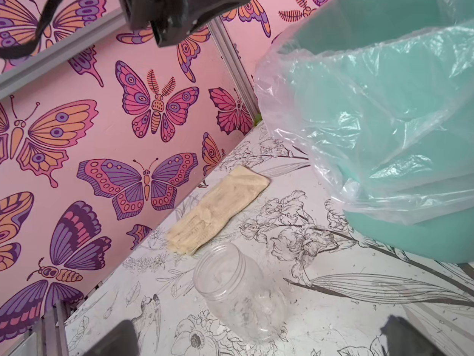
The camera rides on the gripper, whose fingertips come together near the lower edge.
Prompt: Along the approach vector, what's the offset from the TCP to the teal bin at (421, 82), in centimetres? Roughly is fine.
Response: 11 centimetres

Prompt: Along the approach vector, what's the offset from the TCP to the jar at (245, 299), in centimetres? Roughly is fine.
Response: 14 centimetres

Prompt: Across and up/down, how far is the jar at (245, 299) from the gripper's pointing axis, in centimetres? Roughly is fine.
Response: 2 centimetres to the left, 14 centimetres down

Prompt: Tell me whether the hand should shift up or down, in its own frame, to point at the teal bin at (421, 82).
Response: Up

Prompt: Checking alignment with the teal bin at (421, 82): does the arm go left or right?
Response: Right

